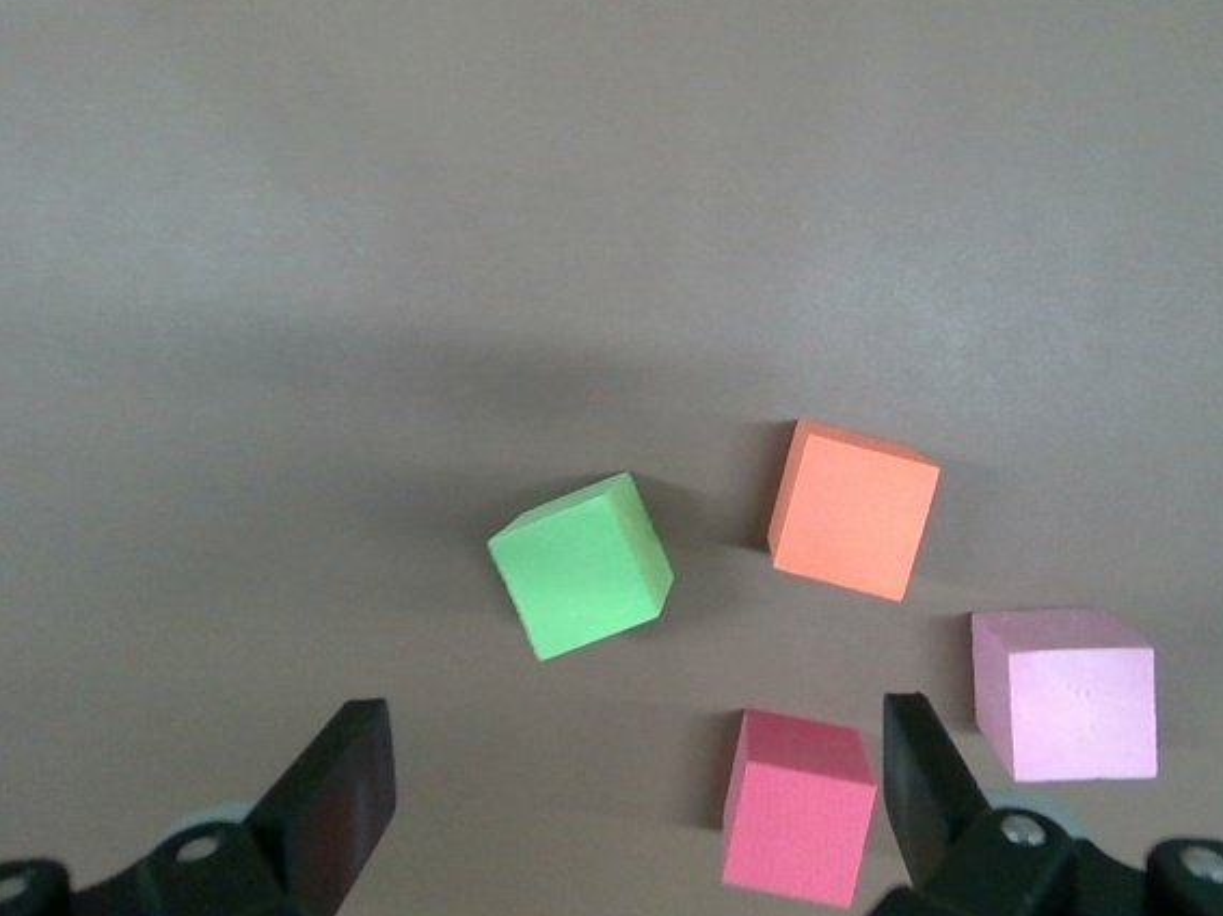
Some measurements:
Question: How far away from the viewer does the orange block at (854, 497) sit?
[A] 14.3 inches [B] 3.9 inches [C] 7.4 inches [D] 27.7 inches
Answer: A

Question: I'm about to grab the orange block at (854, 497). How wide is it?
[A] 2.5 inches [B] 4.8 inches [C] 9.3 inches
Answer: A

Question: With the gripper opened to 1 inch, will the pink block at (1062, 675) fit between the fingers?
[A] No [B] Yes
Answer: A

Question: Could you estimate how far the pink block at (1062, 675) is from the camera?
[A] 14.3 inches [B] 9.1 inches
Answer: A

